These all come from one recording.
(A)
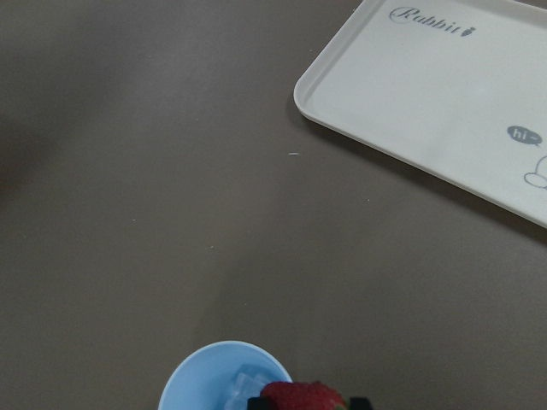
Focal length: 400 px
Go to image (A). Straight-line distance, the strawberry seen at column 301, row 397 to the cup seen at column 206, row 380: 12.1 cm.
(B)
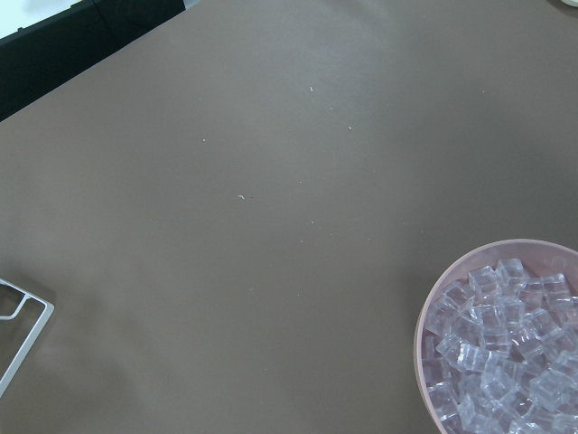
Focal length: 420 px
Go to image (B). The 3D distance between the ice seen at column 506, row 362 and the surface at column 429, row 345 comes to 6.5 cm.
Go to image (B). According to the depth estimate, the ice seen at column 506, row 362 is 36.5 cm from the camera.
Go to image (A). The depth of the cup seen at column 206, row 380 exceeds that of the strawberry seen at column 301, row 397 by 10.2 cm.
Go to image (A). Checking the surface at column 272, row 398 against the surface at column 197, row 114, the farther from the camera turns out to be the surface at column 197, row 114.
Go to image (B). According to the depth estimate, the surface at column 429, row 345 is 38.0 cm from the camera.
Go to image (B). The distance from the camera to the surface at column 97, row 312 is 43.2 cm.
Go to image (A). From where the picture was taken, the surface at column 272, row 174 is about 35.8 cm away.
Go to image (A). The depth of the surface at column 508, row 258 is 29.6 cm.
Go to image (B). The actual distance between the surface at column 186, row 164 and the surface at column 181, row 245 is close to 9.7 cm.
